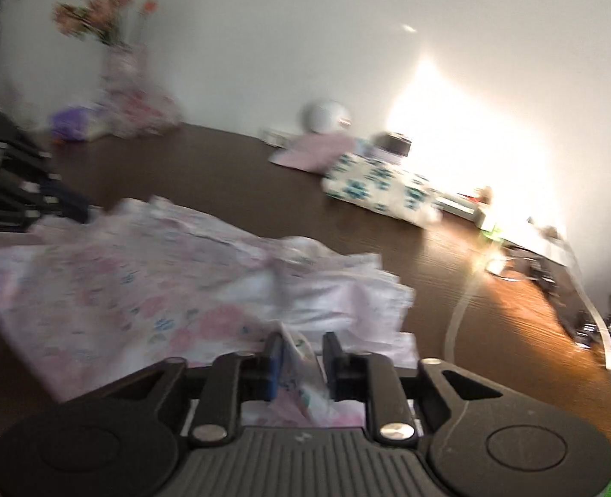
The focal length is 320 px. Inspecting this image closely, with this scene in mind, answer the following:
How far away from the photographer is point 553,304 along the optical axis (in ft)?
1.21

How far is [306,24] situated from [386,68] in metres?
0.20

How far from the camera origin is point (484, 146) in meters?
0.56

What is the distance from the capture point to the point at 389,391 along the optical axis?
0.235 feet

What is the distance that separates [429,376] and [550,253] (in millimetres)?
599

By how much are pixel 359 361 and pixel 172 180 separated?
47.0cm

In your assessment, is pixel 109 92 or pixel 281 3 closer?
pixel 281 3

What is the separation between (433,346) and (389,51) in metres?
0.57

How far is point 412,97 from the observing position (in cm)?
57.5

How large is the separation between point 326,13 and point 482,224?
0.54m

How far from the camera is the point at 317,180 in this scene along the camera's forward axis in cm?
56.5

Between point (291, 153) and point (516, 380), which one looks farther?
point (291, 153)

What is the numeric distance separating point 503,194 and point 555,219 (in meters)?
0.15

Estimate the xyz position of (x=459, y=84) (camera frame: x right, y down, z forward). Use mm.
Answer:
(304, -330, 523)

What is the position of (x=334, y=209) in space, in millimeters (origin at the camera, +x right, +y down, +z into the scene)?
(43, -58, 472)

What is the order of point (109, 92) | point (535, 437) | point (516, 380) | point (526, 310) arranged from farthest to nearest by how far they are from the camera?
point (109, 92) → point (526, 310) → point (516, 380) → point (535, 437)

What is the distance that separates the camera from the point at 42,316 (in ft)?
0.61

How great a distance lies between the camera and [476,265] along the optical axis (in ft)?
1.36

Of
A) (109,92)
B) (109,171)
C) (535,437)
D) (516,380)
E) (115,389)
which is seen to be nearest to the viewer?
(535,437)

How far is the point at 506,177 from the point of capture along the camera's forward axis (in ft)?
1.83

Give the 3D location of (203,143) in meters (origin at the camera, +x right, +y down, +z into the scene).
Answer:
(-0.227, -0.235, 0.660)

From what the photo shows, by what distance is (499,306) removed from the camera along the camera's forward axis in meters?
0.34

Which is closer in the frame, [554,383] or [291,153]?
[554,383]
